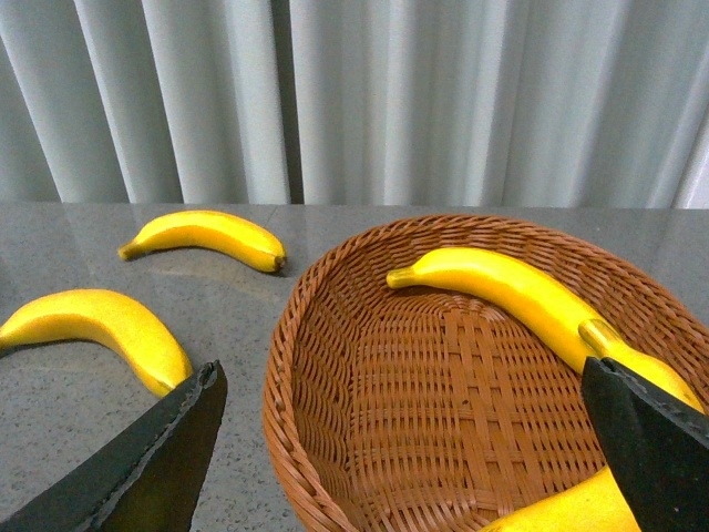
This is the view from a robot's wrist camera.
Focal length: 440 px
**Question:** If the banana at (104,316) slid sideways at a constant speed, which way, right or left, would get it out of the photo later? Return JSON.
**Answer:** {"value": "right"}

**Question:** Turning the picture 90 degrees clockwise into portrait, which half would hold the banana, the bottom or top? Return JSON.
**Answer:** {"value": "top"}

